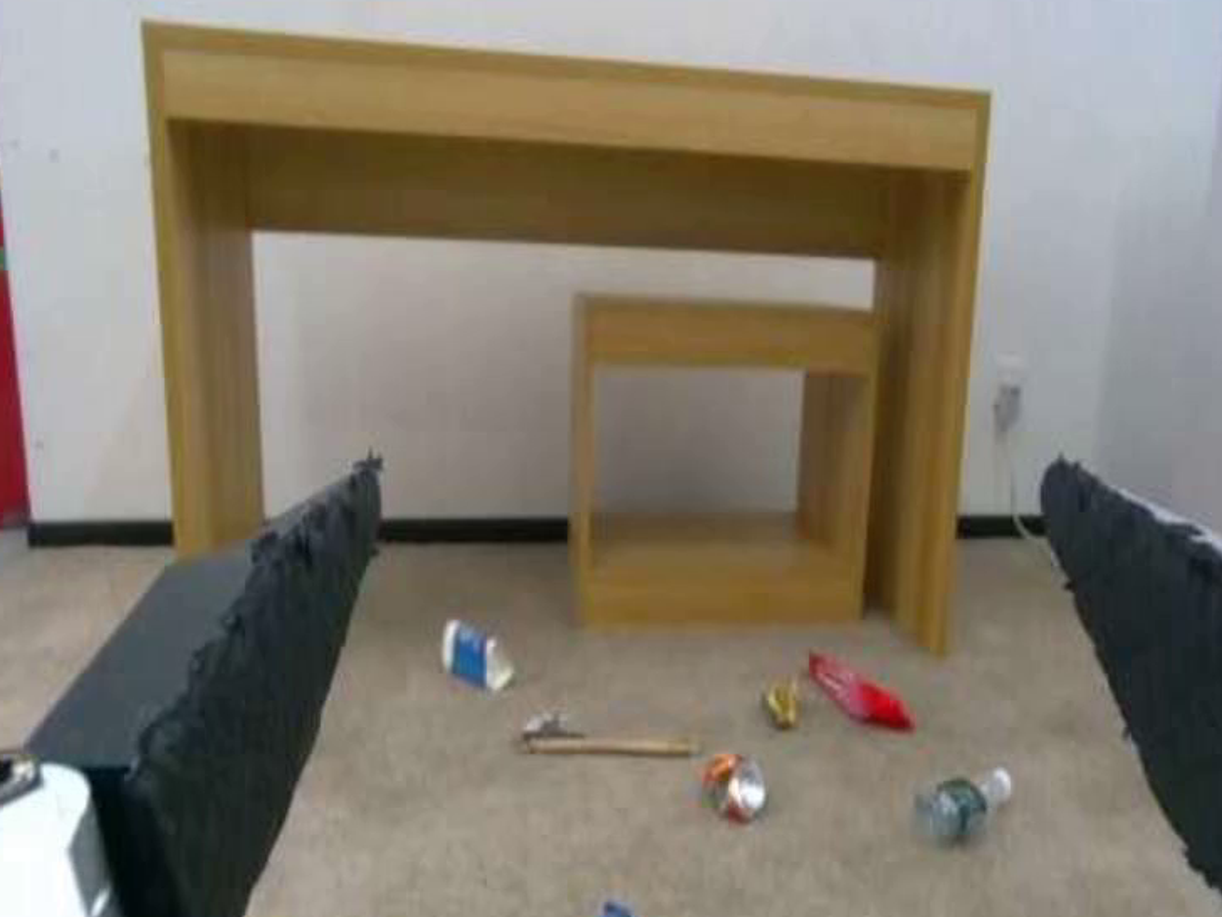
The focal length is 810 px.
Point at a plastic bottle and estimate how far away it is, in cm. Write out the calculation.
Position in the image: (472, 652)
Opposite edges: (442, 639), (513, 674)
Size in the image = sqrt((513 - 442)^2 + (674 - 639)^2) = 79 px
Physical size: about 13.2 cm
Depth = focal length * physical size / size in the image = 810 * 13.2 / 79 = 135.3 cm
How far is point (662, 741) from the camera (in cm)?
118.3
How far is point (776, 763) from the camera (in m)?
1.171
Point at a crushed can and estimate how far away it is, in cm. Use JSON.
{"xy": [734, 786], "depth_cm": 104.5}
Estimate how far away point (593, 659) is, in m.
1.438
